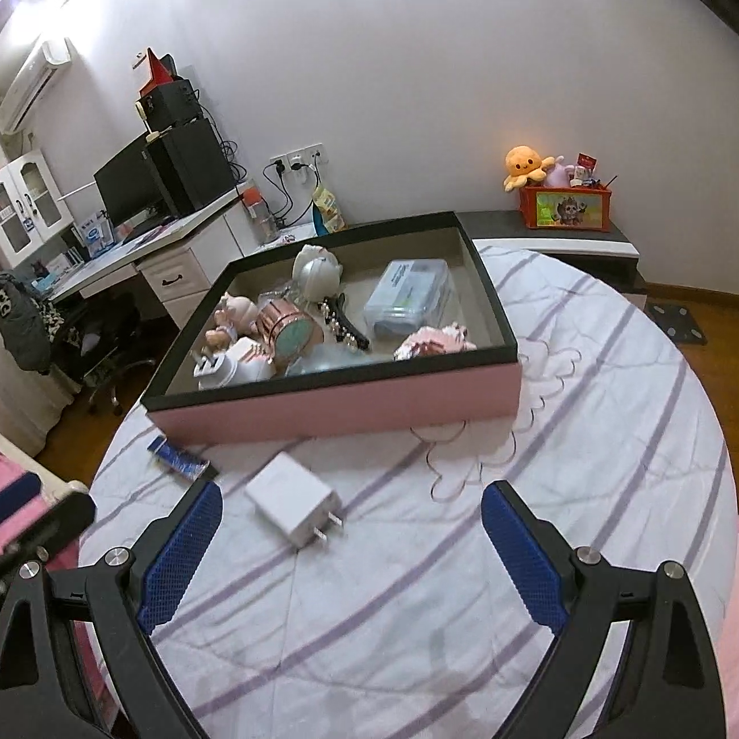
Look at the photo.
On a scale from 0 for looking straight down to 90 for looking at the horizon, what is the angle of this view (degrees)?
48 degrees.
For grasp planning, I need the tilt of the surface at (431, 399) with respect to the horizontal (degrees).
88 degrees.
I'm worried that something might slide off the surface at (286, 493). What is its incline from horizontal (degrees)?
1 degree.
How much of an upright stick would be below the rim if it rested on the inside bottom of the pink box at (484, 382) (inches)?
2.0 inches.
